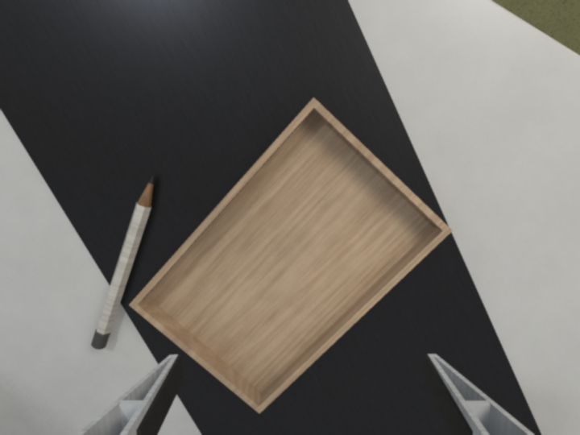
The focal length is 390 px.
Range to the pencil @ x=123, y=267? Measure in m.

~0.258 metres

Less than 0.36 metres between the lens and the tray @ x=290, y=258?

yes

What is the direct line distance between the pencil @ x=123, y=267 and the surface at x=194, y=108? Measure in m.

~0.115 metres

